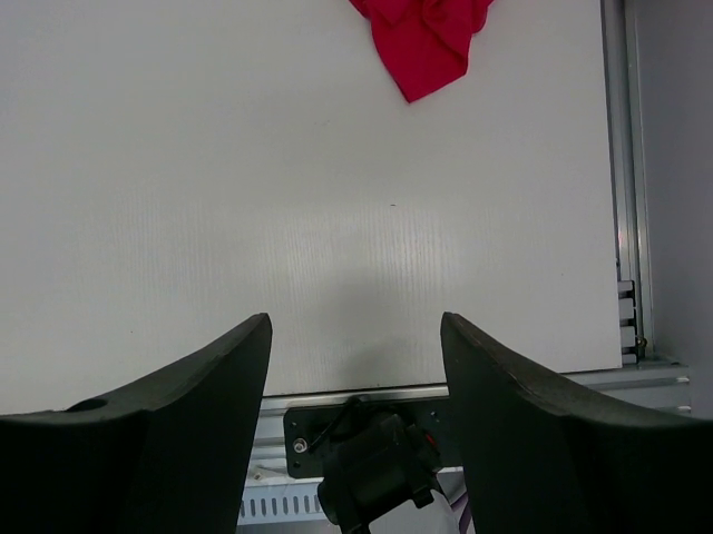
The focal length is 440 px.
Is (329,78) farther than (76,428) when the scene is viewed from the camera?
Yes

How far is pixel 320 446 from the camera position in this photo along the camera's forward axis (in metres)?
0.433

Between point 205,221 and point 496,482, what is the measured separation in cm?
39.7

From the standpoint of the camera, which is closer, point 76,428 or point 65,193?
point 76,428

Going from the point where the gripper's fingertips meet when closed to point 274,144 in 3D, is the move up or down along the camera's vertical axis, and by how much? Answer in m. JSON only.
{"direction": "up", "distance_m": 0.146}

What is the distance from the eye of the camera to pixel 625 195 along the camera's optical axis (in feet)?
1.443

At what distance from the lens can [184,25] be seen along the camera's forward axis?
42.7 cm

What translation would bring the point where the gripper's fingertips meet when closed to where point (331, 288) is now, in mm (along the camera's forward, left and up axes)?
(286, 25, 2)

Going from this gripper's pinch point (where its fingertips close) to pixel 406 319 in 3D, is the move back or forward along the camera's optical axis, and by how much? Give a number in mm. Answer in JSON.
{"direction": "forward", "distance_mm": 288}

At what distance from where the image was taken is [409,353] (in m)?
0.438

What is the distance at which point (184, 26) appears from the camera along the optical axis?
42.7cm

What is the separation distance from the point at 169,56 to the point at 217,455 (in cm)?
44.7

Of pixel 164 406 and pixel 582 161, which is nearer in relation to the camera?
pixel 164 406

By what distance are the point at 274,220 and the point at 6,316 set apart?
0.948 ft

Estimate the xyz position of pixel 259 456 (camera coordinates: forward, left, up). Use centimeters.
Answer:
(43.8, 10.0, -18.6)

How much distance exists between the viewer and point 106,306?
43.5 centimetres

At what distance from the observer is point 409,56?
42.2cm

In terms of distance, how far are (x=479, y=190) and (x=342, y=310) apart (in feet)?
0.598

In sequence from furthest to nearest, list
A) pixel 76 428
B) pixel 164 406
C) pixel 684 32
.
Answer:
pixel 684 32 > pixel 164 406 > pixel 76 428

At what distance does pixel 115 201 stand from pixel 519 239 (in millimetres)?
407

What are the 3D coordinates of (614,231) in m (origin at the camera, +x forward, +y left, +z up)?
(0.439, -0.261, 0.042)

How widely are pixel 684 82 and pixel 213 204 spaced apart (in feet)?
1.541

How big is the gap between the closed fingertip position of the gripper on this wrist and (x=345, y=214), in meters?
0.294

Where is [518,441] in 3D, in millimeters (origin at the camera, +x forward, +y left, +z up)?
(80, -30, -31)

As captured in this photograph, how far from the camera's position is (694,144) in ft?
1.334

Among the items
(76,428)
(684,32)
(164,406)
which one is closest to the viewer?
(76,428)

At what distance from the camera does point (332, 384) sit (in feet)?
1.441
